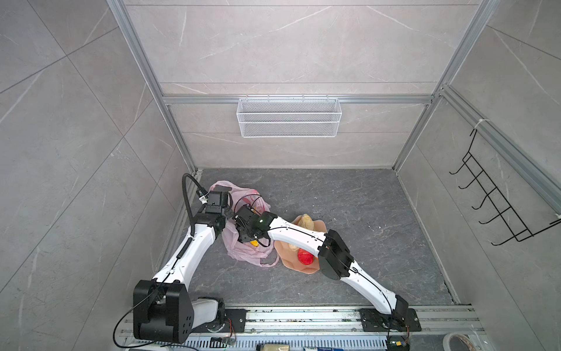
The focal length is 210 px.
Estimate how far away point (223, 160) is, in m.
1.232
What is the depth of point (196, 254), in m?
0.503
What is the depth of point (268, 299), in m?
0.797
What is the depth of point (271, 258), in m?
0.894
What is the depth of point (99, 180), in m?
0.644
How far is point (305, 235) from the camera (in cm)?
62.6
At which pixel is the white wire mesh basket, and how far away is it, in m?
(256, 120), 1.023 m
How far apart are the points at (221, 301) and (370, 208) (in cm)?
77.6
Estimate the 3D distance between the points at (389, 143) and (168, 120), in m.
1.120
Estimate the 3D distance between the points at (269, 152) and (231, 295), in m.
0.721
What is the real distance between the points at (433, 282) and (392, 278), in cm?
15.9
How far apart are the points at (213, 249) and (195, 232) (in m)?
0.413
